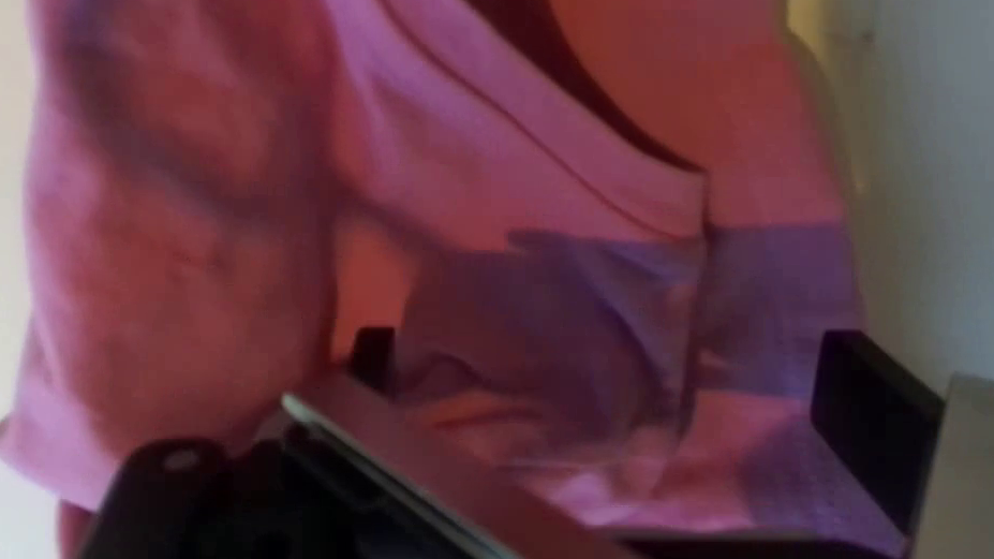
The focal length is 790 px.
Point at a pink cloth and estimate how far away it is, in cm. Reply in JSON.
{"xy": [468, 176], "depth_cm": 15.6}
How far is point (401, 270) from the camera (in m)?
0.17
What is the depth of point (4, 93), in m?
0.19
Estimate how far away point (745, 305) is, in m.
0.16
